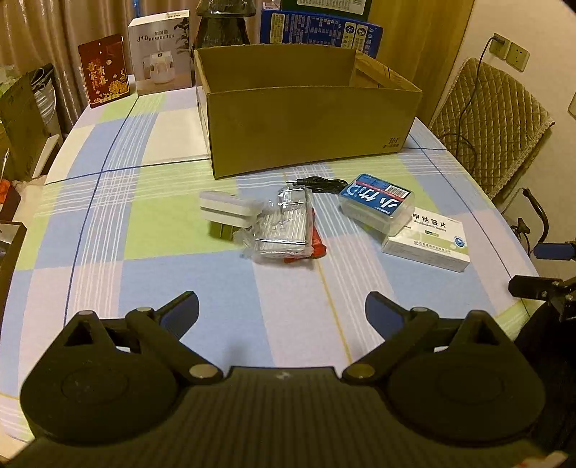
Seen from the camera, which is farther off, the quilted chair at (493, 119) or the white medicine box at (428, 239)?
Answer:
the quilted chair
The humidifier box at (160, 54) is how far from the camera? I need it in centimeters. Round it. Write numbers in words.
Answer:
forty-two centimetres
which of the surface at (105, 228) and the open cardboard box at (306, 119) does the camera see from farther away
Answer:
the open cardboard box at (306, 119)
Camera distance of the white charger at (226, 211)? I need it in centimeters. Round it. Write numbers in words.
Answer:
twenty-five centimetres
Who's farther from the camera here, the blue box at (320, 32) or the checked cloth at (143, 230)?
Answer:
the blue box
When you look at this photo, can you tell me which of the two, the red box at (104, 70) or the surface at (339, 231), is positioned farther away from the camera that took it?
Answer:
the red box at (104, 70)
